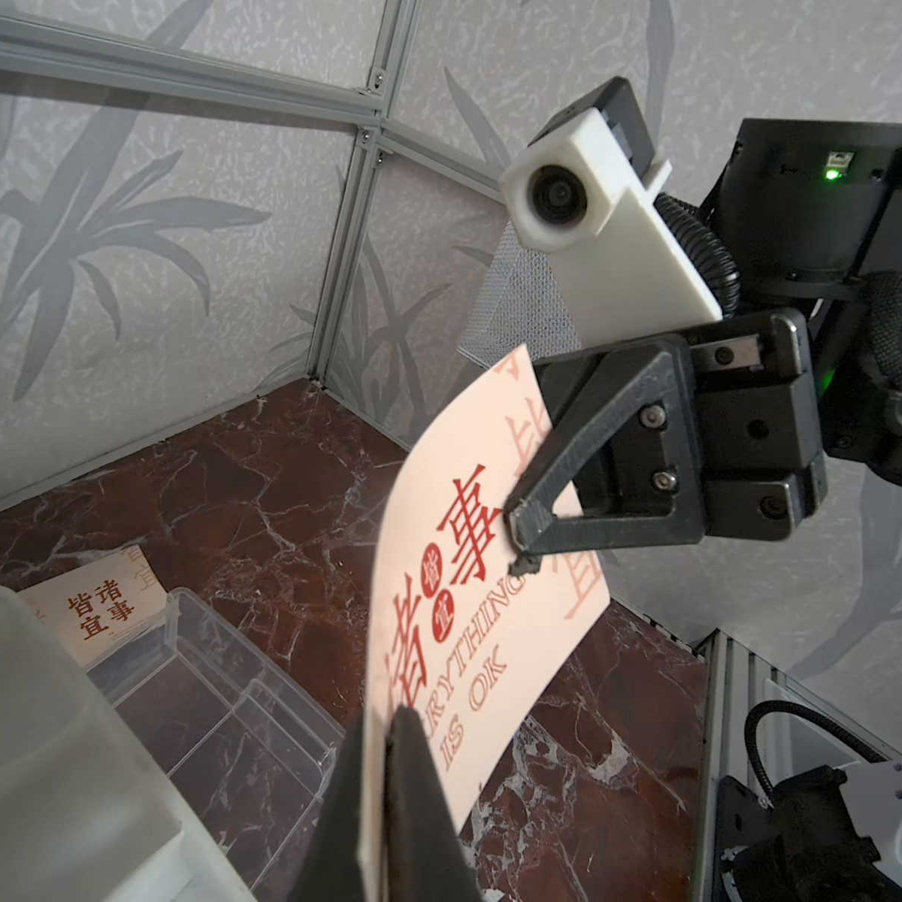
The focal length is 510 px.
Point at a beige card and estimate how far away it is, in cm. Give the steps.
Location: (95, 606)
Endpoints: (76, 568), (127, 637)
Span in pixels = sqrt((127 - 76)^2 + (637 - 568)^2) = 86 px
Real span: about 8.4 cm
Depth = focal length * real span / span in pixels = 510 * 8.4 / 86 = 49.8 cm
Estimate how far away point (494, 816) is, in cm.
44.3
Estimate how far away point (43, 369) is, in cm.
51.9
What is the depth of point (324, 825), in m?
0.068
